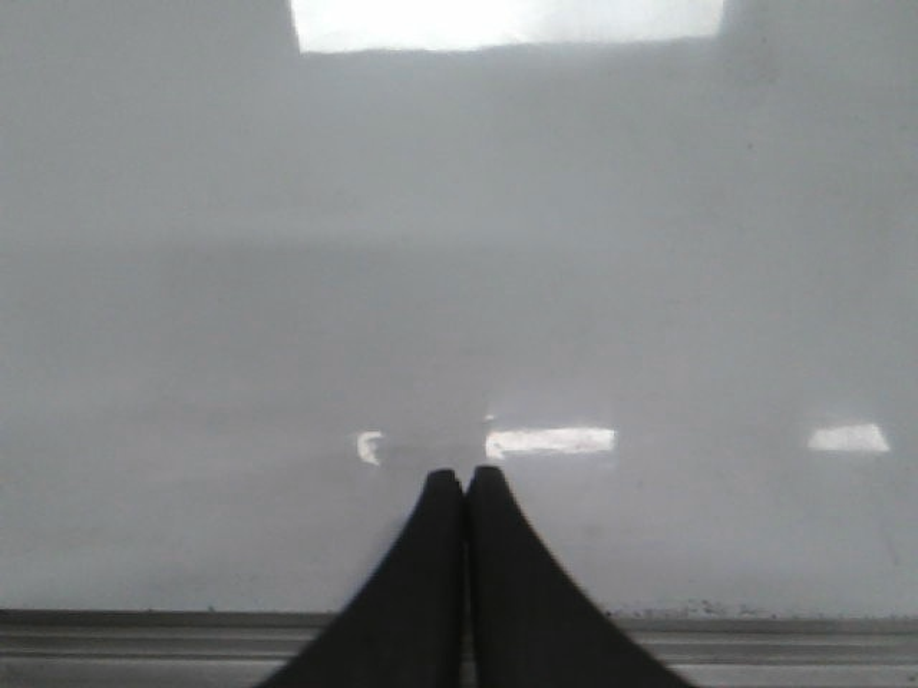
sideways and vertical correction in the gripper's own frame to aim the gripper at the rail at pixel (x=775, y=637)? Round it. right by 0.06 m, then down by 0.04 m
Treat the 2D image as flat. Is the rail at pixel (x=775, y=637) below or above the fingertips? below
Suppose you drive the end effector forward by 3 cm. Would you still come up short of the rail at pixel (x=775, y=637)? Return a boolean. false
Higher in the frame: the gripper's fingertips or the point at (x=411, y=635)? the gripper's fingertips
